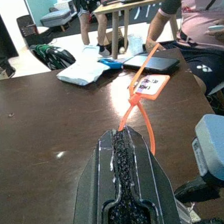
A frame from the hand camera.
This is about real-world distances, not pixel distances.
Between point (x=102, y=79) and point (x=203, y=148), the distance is 18 inches.
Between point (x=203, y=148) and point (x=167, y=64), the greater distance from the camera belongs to point (x=167, y=64).
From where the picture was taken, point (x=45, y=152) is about 15 inches away.
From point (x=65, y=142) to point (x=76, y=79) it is 9 inches.
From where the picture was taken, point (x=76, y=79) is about 23 inches away.
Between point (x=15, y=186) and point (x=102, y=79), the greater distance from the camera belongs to point (x=102, y=79).
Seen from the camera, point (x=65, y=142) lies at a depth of 16 inches.
